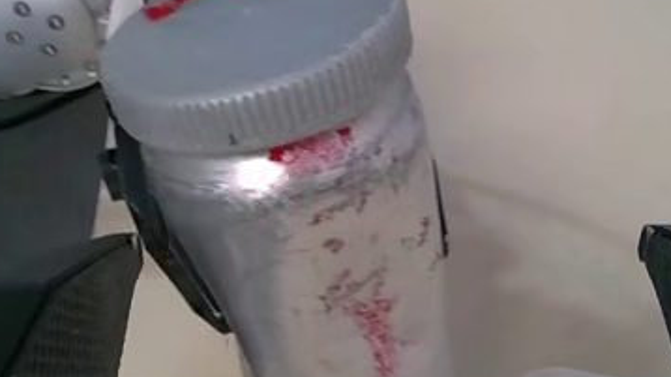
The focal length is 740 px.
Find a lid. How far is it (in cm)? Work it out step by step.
Location: (263, 53)
Edges: (105, 92), (407, 17)
Span in the image = sqrt((407 - 105)**2 + (92 - 17)**2) = 311 px
Real span ~ 4.7 cm
Distance = focal length * real span / span in the image = 740 * 4.7 / 311 = 11.2 cm
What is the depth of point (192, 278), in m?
0.132
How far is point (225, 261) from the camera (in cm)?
12.0
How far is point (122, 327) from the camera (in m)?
0.094
